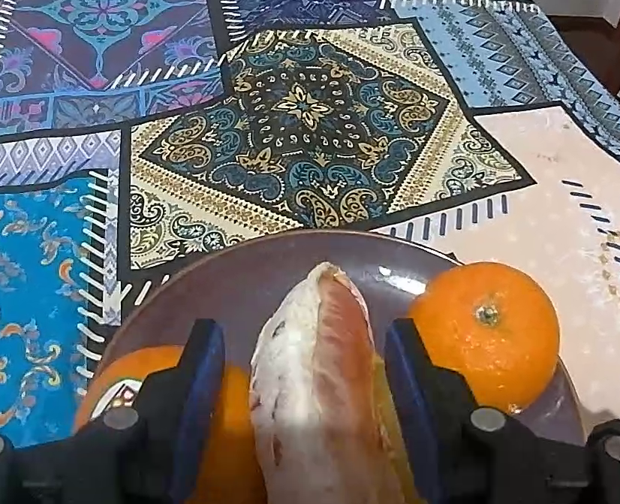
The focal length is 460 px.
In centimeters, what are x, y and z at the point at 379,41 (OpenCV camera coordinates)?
(5.4, -16.0, 32.5)

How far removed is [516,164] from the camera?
266 millimetres

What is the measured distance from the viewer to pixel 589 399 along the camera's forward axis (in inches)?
7.11

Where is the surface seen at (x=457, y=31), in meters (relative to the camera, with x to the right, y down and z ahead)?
(0.124, -0.181, 0.338)

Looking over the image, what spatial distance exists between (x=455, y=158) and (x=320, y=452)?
0.213 metres

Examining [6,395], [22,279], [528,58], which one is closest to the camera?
[6,395]

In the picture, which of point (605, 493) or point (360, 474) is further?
point (360, 474)

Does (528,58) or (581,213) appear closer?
(581,213)

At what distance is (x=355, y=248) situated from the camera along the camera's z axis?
20.8cm

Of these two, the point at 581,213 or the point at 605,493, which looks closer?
the point at 605,493

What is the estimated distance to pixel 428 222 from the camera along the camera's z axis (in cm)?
24.0

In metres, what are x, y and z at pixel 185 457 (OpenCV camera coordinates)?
(-0.023, 0.039, 0.080)

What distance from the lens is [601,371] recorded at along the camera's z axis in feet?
0.616

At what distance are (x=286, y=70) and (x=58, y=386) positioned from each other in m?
0.232

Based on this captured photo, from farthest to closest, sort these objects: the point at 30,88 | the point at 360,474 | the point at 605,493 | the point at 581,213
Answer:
the point at 30,88, the point at 581,213, the point at 360,474, the point at 605,493

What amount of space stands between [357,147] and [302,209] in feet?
0.211

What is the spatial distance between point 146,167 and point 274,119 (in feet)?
0.270

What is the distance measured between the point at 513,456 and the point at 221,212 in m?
0.197

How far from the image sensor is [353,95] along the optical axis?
0.295 m

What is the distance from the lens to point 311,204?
24.1 cm

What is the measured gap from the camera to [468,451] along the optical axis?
73mm

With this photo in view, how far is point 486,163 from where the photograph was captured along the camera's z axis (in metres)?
0.266

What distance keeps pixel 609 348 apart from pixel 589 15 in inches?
81.99
